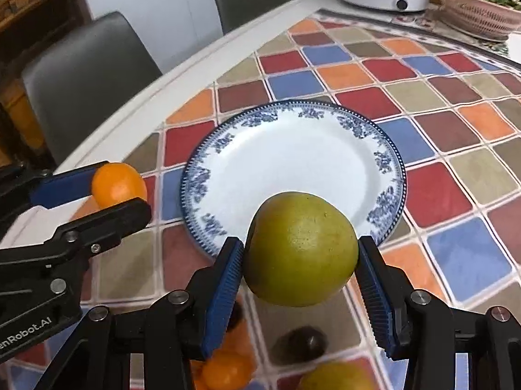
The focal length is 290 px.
If a cloth were dragged sideways across the view toward the right, which would be the final one it met, the orange seen at (118, 184) or the green citrus fruit seen at (302, 248)? the green citrus fruit
If the image were flipped left-to-right, on which side of the orange seen at (118, 184) would the dark round fruit seen at (304, 343) be, left or right? left
Does a band rising from the image's bottom edge touch the orange seen at (118, 184) before it touches the dark round fruit seen at (304, 343)? no
